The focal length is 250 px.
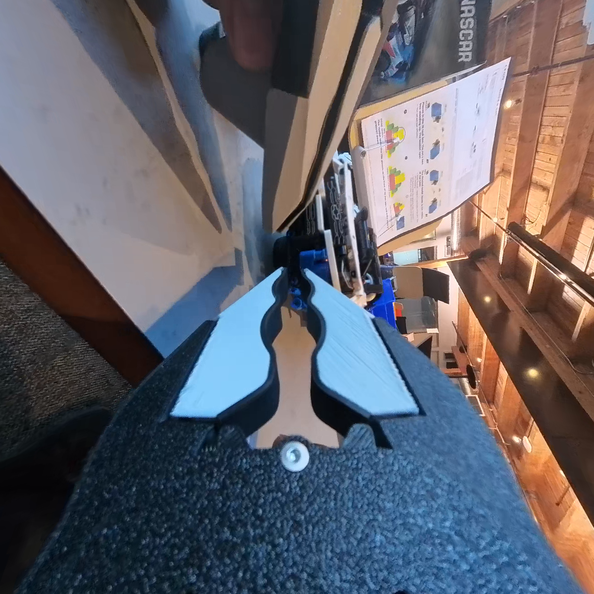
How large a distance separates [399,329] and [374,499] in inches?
197.75

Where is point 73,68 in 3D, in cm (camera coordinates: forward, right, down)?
(8.0, -7.2, -7.3)

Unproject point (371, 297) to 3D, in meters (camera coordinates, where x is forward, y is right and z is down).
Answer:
(0.293, 0.088, 0.000)

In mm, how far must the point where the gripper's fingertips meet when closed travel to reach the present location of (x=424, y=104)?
585

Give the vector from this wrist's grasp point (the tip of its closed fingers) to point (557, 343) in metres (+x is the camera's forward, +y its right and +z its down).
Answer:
(3.899, 4.238, 0.766)

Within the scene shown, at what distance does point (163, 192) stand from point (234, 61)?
5.9cm

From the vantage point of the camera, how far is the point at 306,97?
0.086 m

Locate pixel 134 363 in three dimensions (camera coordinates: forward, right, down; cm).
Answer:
(10.1, -6.6, 2.7)

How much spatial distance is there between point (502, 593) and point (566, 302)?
593.4 centimetres

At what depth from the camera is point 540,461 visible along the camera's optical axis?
4846 millimetres

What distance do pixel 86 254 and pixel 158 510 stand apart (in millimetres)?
72

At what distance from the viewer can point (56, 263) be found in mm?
75

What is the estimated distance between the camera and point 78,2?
3.29 inches

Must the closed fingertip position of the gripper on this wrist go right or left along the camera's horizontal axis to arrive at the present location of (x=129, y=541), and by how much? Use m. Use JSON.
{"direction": "left", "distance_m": 0.027}

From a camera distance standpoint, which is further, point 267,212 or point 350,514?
point 267,212

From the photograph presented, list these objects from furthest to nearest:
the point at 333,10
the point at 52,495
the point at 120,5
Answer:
the point at 52,495
the point at 120,5
the point at 333,10

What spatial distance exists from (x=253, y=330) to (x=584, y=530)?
6.796 meters

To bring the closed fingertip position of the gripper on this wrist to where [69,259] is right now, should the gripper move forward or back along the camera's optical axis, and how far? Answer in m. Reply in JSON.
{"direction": "back", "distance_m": 0.078}

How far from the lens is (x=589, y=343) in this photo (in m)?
3.547

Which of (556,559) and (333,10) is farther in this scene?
(333,10)

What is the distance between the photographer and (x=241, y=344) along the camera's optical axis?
85 millimetres

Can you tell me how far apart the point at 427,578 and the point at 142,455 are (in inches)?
2.24

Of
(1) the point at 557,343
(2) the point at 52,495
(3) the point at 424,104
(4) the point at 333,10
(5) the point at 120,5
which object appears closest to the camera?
(4) the point at 333,10

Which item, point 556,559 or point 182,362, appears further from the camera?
point 182,362

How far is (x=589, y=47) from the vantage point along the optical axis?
3059 millimetres

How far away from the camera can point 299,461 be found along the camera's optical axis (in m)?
0.052

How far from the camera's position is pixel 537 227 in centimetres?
450.6
